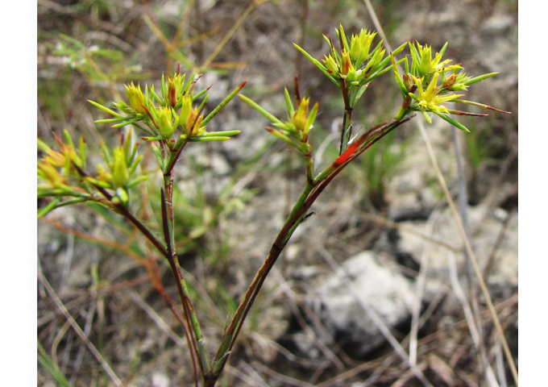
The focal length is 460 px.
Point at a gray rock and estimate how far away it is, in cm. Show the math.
Position in the image: (352, 308)
Edges: (300, 348), (400, 274)
Size in the image = √((400 − 300)² + (348 − 274)²) = 124 px
Actual size ≈ 9.4 cm
Depth = focal length × actual size ÷ size in the image = 460 × 9.4 ÷ 124 = 34.9 cm
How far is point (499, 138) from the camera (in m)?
0.425
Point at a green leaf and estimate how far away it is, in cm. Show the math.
Position in the image: (261, 110)
Edges: (239, 94), (283, 124)
Size in the image = √((283 − 239)² + (124 − 94)²) = 53 px
Actual size ≈ 1.2 cm
Depth = focal length × actual size ÷ size in the image = 460 × 1.2 ÷ 53 = 10.4 cm
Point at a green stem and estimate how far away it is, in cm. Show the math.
Position in the image: (180, 277)
Edges: (164, 174), (203, 374)
Size in the image = √((203 − 164)² + (374 − 174)²) = 204 px
Actual size ≈ 5.3 cm
Depth = focal length × actual size ÷ size in the image = 460 × 5.3 ÷ 204 = 12.0 cm
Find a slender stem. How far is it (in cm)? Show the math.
Position in the image: (282, 242)
Edges: (207, 384), (410, 116)
Size in the image = √((410 − 207)² + (384 − 116)²) = 336 px
Actual size ≈ 8.6 cm
Depth = focal length × actual size ÷ size in the image = 460 × 8.6 ÷ 336 = 11.8 cm
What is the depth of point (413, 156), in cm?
44.8
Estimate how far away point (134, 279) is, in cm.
38.4
